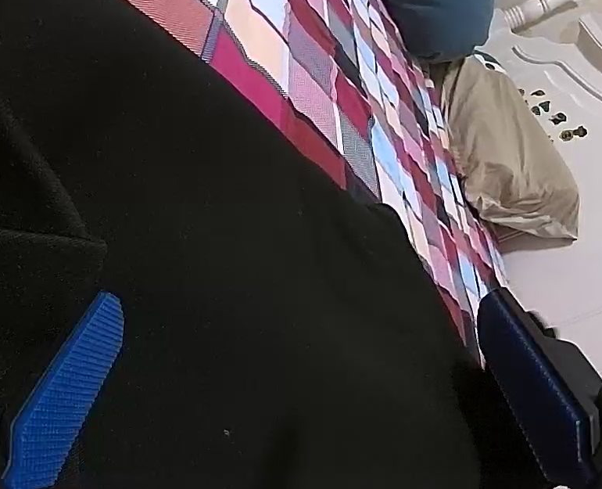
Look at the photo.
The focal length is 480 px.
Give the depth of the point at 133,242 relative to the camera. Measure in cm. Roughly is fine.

Somewhere near 13 centimetres.

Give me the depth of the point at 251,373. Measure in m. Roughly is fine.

Its depth is about 0.15 metres.

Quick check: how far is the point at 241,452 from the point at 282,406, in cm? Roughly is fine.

Approximately 2 centimetres.

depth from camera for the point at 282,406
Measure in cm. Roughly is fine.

I'd estimate 15 centimetres.

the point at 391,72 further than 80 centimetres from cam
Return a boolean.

False

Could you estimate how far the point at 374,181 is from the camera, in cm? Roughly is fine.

37 centimetres or so.

